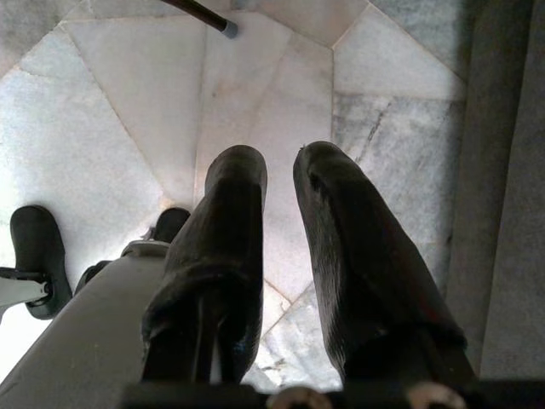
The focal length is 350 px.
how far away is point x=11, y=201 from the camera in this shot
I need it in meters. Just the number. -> 0.590
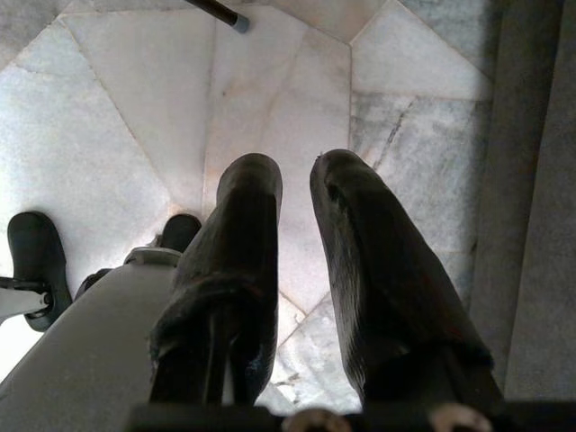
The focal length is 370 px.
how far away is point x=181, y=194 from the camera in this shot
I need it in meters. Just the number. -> 0.615
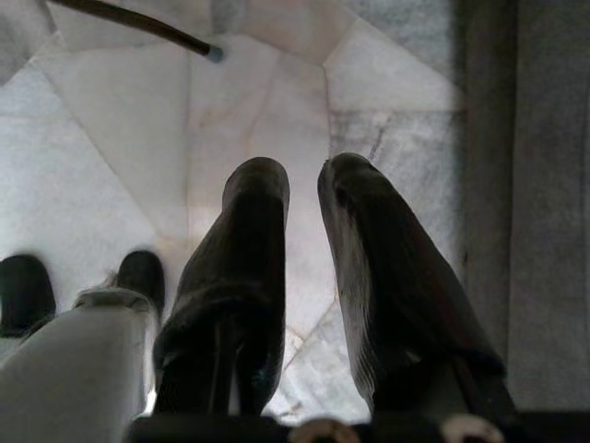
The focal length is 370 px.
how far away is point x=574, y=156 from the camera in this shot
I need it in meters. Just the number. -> 0.375
